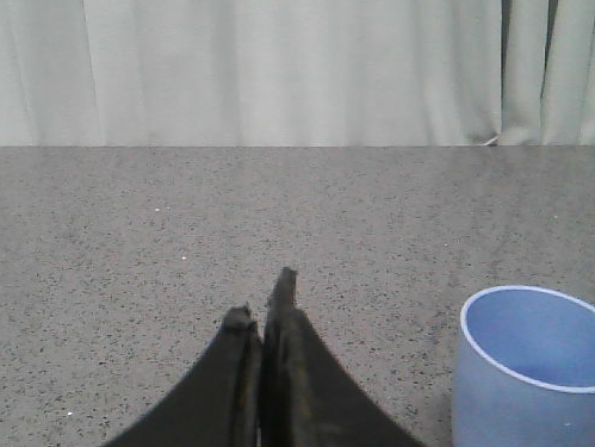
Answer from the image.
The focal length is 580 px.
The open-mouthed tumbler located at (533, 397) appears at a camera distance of 0.264 m.
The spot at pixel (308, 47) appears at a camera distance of 0.723 m.
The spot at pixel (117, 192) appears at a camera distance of 0.650 m.
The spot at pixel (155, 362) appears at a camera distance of 0.416 m.
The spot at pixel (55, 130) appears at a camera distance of 0.752 m.
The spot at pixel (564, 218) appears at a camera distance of 0.615 m.
